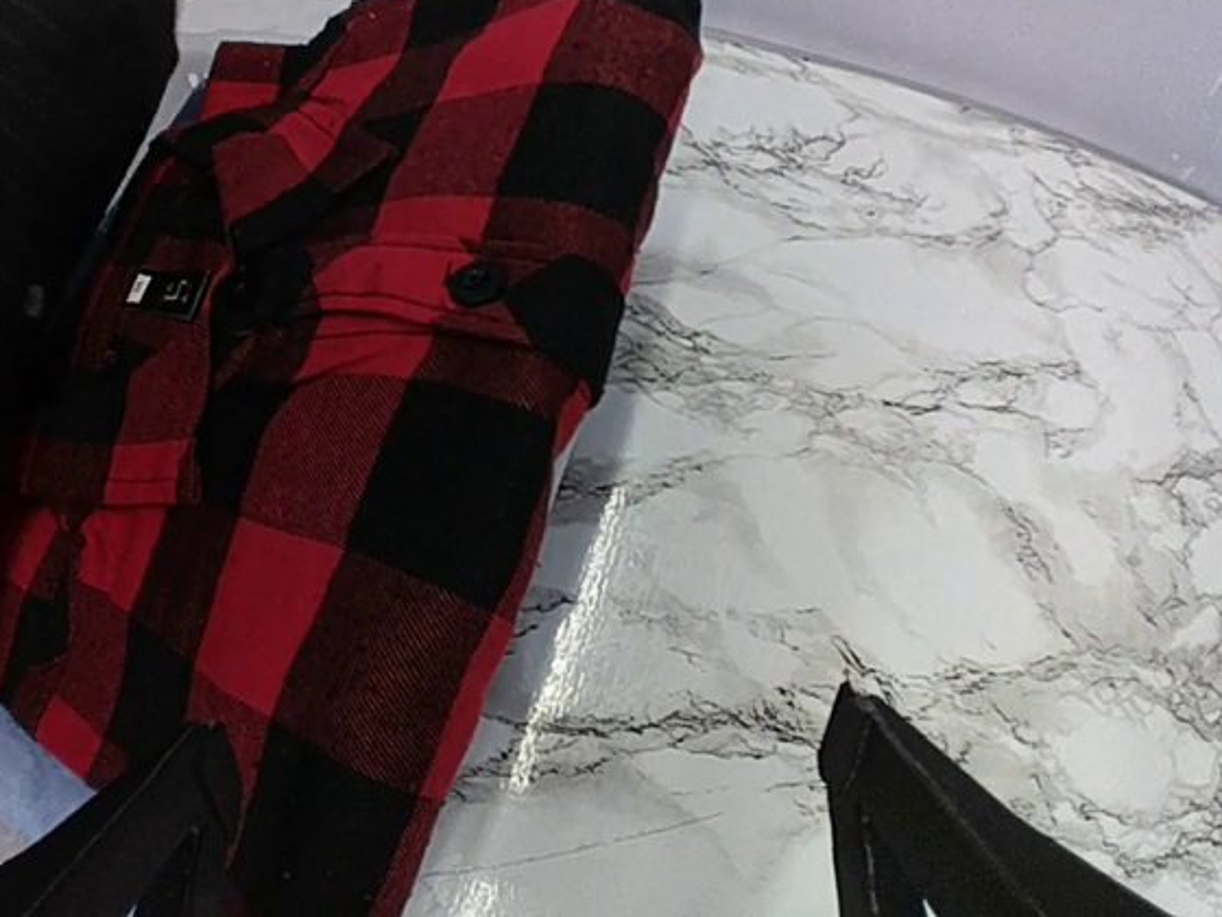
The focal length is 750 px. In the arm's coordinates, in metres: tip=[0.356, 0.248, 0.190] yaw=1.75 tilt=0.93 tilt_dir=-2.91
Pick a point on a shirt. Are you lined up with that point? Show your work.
Shirt: pixel (267, 529)
Spot straight below the gripper: (543, 753)
Error right in the image ≈ -0.059 m
Error up in the image ≈ 0.049 m
Image right, in the arm's axes = (cos(yaw), sin(yaw)) = (cos(1.75), sin(1.75)) = (-0.178, 0.984)
Image up, in the arm's axes = (-sin(yaw), cos(yaw)) = (-0.984, -0.178)
Move = error right * image right + error up * image up = -0.059 * (-0.178, 0.984) + 0.049 * (-0.984, -0.178) = (-0.038, -0.067) m
New position = tip + move = (0.356, 0.248) + (-0.038, -0.067) = (0.318, 0.181) m
Length of the move = sqrt((-0.038)^2 + (-0.067)^2) = 0.077 m
Lined up (within 0.02 m)? 0.077 >= 0.02, so no
